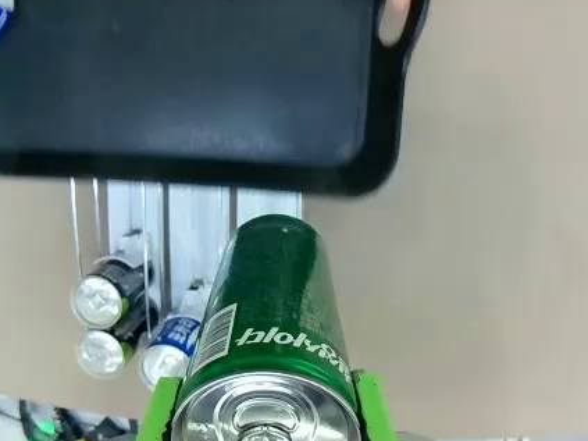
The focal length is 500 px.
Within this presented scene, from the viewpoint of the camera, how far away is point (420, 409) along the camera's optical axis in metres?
0.579

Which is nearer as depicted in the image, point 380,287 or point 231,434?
point 231,434

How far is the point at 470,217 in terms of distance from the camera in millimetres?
535

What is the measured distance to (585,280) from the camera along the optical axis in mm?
541

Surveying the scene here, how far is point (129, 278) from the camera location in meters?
0.472

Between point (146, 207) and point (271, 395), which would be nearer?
point (271, 395)

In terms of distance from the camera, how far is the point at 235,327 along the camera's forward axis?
0.429ft

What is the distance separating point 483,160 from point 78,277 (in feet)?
1.596

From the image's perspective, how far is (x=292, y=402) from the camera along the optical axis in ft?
0.361

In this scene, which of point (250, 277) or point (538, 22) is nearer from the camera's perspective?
point (250, 277)

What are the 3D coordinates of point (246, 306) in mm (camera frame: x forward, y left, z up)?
(142, 13, -24)

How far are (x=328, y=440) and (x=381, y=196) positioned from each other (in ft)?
1.445

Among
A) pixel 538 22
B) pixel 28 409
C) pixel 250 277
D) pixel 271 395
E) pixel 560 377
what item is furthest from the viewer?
pixel 28 409

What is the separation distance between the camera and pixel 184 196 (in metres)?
0.541

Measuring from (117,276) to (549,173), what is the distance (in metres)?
0.473

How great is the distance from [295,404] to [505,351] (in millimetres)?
530

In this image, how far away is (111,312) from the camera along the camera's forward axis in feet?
1.447

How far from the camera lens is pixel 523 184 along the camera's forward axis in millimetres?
526

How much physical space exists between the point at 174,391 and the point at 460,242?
0.473 m

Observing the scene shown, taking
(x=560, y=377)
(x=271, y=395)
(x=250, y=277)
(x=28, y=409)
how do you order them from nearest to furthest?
(x=271, y=395), (x=250, y=277), (x=560, y=377), (x=28, y=409)

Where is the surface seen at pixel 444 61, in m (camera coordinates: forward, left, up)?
(0.507, -0.160, 0.169)

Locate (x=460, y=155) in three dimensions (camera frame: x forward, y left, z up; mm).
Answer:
(524, -180, 71)

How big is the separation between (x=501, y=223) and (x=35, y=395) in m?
0.639
